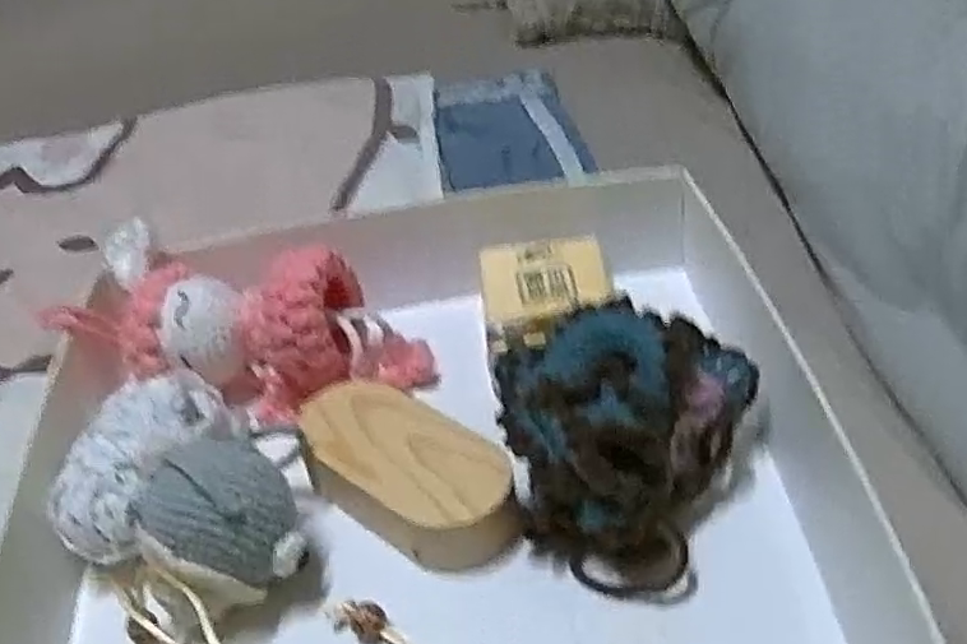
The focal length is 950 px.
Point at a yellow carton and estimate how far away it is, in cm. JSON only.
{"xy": [542, 279], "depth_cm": 37.3}
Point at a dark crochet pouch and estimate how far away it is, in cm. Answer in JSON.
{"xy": [619, 413], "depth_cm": 28.3}
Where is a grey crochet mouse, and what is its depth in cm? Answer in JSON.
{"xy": [217, 515], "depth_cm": 27.7}
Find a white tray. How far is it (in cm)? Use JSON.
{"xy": [797, 413], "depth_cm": 29.9}
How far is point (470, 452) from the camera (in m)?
0.313
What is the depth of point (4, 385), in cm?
40.8
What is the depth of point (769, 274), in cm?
43.6
